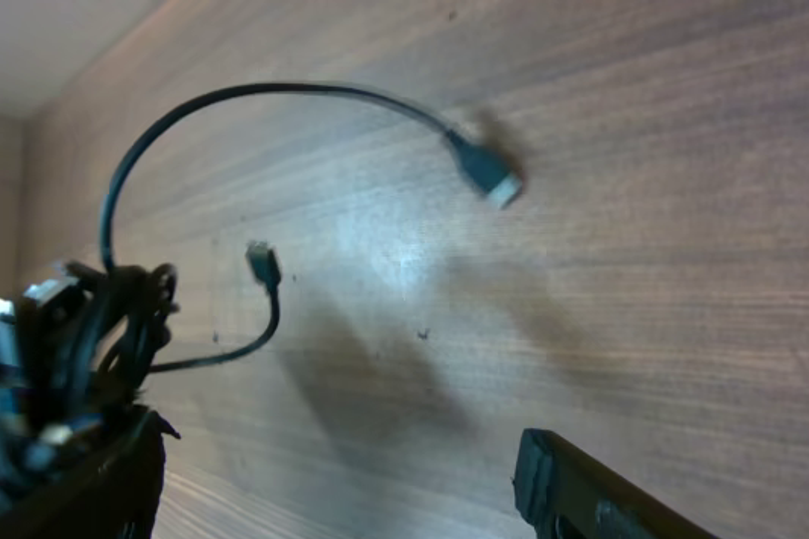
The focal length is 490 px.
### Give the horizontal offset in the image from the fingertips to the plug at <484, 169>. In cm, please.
Right by 7.7cm

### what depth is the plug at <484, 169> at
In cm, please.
28.0cm

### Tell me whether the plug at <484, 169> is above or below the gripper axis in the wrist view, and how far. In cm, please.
Up by 0.8cm

